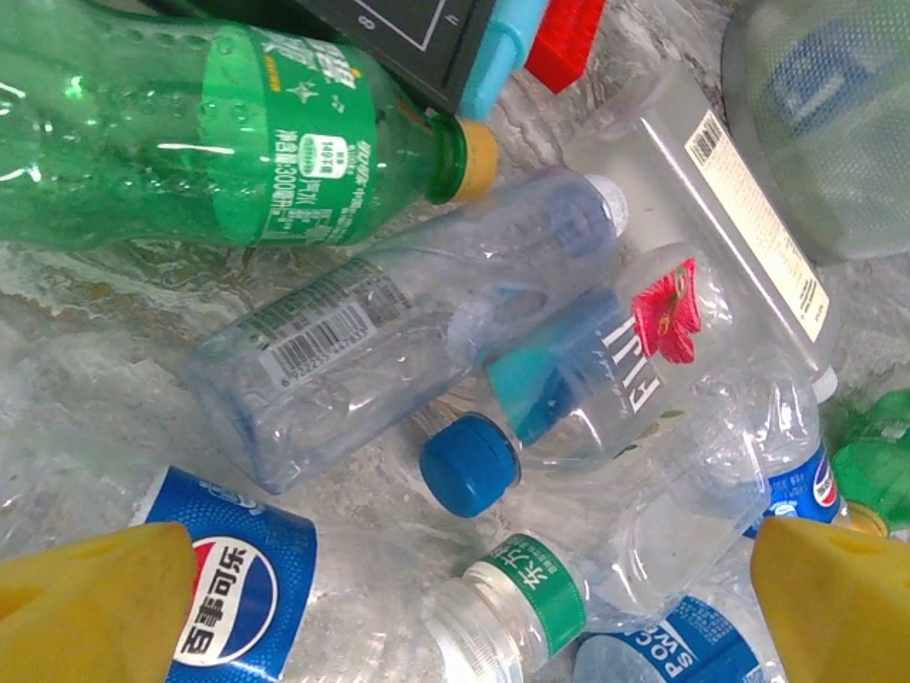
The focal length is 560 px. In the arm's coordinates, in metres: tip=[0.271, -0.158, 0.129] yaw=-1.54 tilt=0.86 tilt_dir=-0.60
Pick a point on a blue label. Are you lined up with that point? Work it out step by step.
Blue label: pixel (253, 547)
Where the gripper would land if lowered straight down: (317, 515)
Error right in the picture ~ -0.020 m
Error up in the picture ~ -0.005 m
Picture right, in the arm's axes = (cos(yaw), sin(yaw)) = (cos(-1.54), sin(-1.54)) = (0.031, -1.000)
Picture up, in the arm's axes = (-sin(yaw), cos(yaw)) = (1.000, 0.031)
Move = error right * picture right + error up * picture up = -0.020 * (0.031, -1.000) + (-0.005) * (1.000, 0.031) = (-0.006, 0.020) m
Target = tip + move = (0.271, -0.158) + (-0.006, 0.020) = (0.265, -0.138) m
Length of the move = sqrt((-0.006)**2 + 0.020**2) = 0.021 m
Lined up (within 0.02 m)? 0.021 >= 0.02, so no
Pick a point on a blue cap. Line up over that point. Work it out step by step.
Blue cap: pixel (469, 463)
Where the gripper would land if lowered straight down: (317, 515)
Error right in the picture ~ 0.048 m
Error up in the picture ~ 0.014 m
Picture right, in the arm's axes = (cos(yaw), sin(yaw)) = (cos(-1.54), sin(-1.54)) = (0.031, -1.000)
Picture up, in the arm's axes = (-sin(yaw), cos(yaw)) = (1.000, 0.031)
Move = error right * picture right + error up * picture up = 0.048 * (0.031, -1.000) + 0.014 * (1.000, 0.031) = (0.015, -0.048) m
Target = tip + move = (0.271, -0.158) + (0.015, -0.048) = (0.286, -0.206) m
Length of the move = sqrt(0.015**2 + (-0.048)**2) = 0.050 m
Lined up before moving (within 0.02 m)? 0.050 >= 0.02, so no
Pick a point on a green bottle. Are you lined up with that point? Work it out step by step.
Green bottle: pixel (201, 131)
Where the gripper would land if lowered straight down: (317, 515)
Error right in the picture ~ -0.042 m
Error up in the picture ~ 0.090 m
Picture right, in the arm's axes = (cos(yaw), sin(yaw)) = (cos(-1.54), sin(-1.54)) = (0.031, -1.000)
Picture up, in the arm's axes = (-sin(yaw), cos(yaw)) = (1.000, 0.031)
Move = error right * picture right + error up * picture up = -0.042 * (0.031, -1.000) + 0.090 * (1.000, 0.031) = (0.089, 0.045) m
Target = tip + move = (0.271, -0.158) + (0.089, 0.045) = (0.360, -0.113) m
Length of the move = sqrt(0.089**2 + 0.045**2) = 0.100 m
Lined up (within 0.02 m)? 0.100 >= 0.02, so no
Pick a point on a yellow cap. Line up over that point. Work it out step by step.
Yellow cap: pixel (481, 143)
Where the gripper would land if lowered straight down: (317, 515)
Error right in the picture ~ 0.050 m
Error up in the picture ~ 0.127 m
Picture right, in the arm's axes = (cos(yaw), sin(yaw)) = (cos(-1.54), sin(-1.54)) = (0.031, -1.000)
Picture up, in the arm's axes = (-sin(yaw), cos(yaw)) = (1.000, 0.031)
Move = error right * picture right + error up * picture up = 0.050 * (0.031, -1.000) + 0.127 * (1.000, 0.031) = (0.129, -0.046) m
Target = tip + move = (0.271, -0.158) + (0.129, -0.046) = (0.400, -0.204) m
Length of the move = sqrt(0.129**2 + (-0.046)**2) = 0.137 m
Lined up before moving (within 0.02 m)? 0.137 >= 0.02, so no
